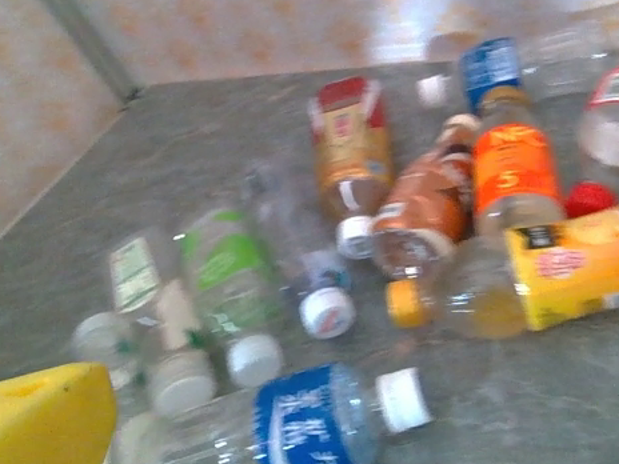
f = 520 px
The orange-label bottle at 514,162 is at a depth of 354 mm.
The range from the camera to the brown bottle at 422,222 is 341 mm.
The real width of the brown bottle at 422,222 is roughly 57 mm.
